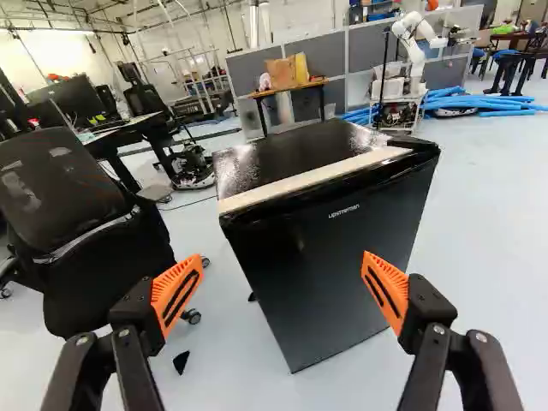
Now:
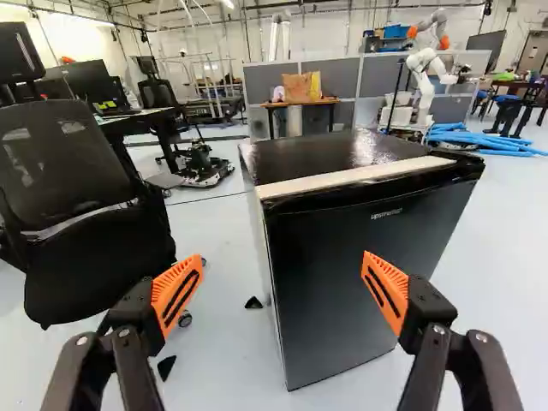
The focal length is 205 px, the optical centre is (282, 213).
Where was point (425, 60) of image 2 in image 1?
[411, 25]
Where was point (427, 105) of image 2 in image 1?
[419, 73]
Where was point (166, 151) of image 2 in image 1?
[161, 157]
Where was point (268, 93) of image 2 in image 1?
[254, 83]
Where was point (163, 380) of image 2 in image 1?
[180, 374]
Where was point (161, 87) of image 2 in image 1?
[147, 93]
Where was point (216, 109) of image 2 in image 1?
[206, 104]
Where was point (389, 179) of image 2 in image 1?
[344, 178]
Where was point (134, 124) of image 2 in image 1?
[125, 135]
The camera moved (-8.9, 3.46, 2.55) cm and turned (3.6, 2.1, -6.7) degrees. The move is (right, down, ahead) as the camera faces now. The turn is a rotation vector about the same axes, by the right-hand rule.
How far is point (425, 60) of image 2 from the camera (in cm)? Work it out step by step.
Same point in image 1: (411, 25)
Lens distortion: too large to triangulate
Depth by eye ≈ 207.5 cm
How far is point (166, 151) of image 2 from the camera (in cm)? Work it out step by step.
Same point in image 1: (161, 157)
Lens distortion: small
Without the rotation = (161, 157) rotated by (-3.6, -2.1, 6.7) degrees = (160, 155)
Shift in x = 160 − 166 = -6 px, too small to triangulate
Depth by eye ≈ 229.4 cm
